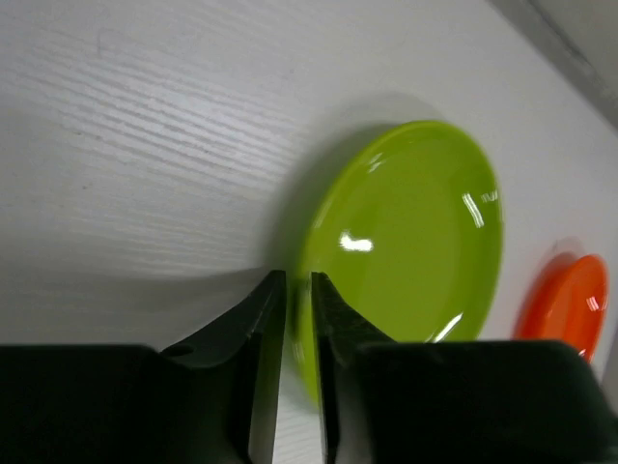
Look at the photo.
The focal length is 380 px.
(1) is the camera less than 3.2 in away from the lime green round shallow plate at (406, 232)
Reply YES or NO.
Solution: NO.
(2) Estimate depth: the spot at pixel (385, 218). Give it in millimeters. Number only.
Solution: 174
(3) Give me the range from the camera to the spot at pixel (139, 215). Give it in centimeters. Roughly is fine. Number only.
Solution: 12
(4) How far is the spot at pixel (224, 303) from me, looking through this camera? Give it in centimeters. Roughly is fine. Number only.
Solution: 14
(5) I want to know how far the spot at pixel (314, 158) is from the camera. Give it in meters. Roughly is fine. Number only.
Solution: 0.15
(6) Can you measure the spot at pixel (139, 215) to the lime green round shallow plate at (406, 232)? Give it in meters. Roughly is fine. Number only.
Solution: 0.12
